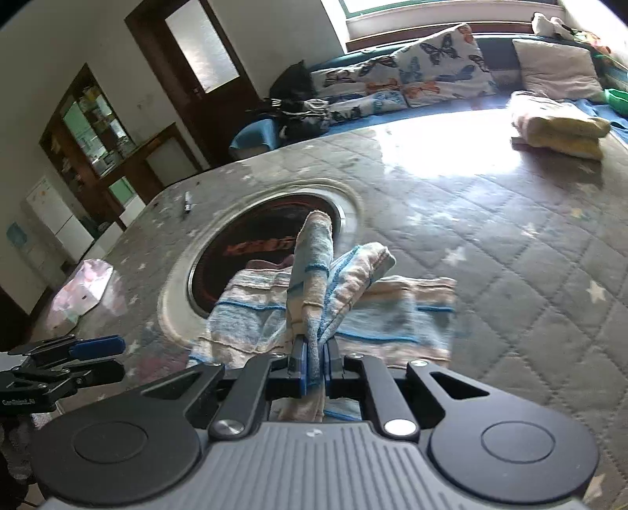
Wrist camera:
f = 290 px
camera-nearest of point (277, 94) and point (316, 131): Point (316, 131).
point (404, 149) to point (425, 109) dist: 126 cm.
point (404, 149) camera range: 43 cm.
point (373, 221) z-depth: 33 cm.
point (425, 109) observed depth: 136 cm.
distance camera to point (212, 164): 271 cm.
